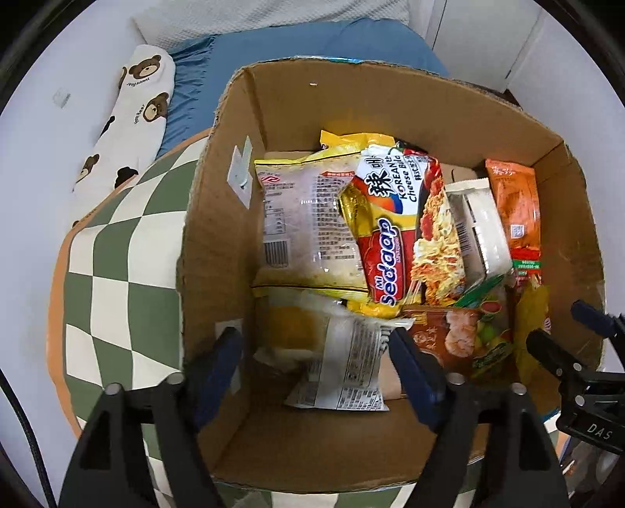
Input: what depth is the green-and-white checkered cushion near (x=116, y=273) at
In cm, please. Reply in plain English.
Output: I'd say 19.8 centimetres.
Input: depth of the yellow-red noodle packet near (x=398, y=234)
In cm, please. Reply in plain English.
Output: That's 16.5 centimetres.
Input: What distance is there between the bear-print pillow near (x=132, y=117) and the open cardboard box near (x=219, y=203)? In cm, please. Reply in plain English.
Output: Estimated: 100.8 centimetres.
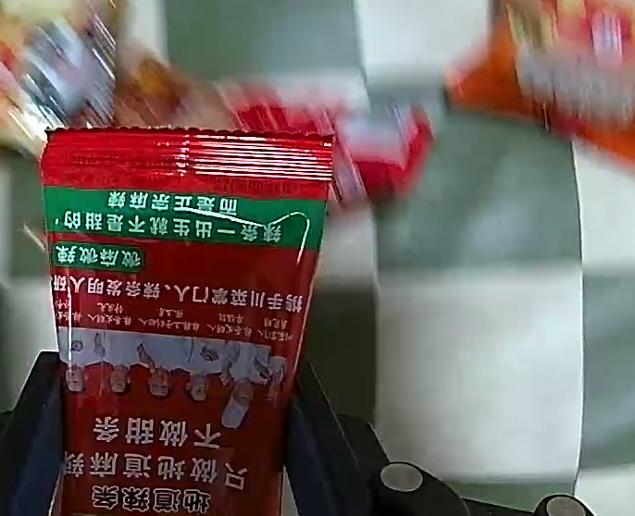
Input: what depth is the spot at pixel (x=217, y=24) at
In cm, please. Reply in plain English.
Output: I'd say 21.9 centimetres.
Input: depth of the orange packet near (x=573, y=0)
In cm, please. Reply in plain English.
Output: That's 17.9 centimetres.
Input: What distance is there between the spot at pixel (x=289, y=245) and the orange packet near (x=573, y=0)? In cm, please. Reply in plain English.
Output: Estimated: 15.6 centimetres.
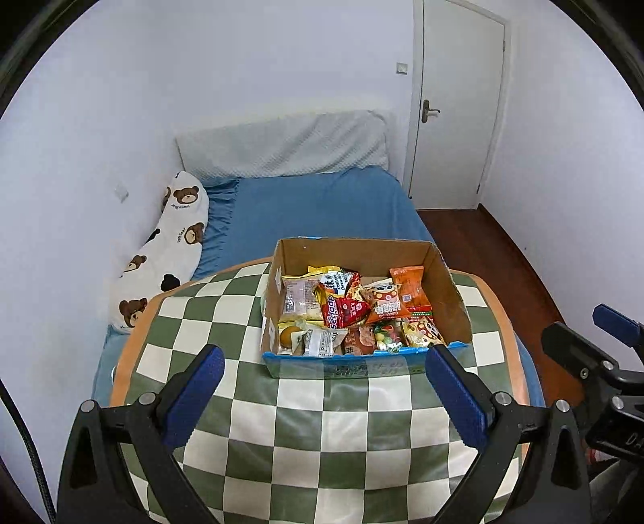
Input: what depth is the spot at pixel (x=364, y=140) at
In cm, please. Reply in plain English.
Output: I'd say 155.9 centimetres.
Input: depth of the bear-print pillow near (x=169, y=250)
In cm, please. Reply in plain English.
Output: That's 107.9 centimetres.
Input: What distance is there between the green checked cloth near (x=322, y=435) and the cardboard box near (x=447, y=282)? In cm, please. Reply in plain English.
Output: Estimated: 36.8 centimetres.
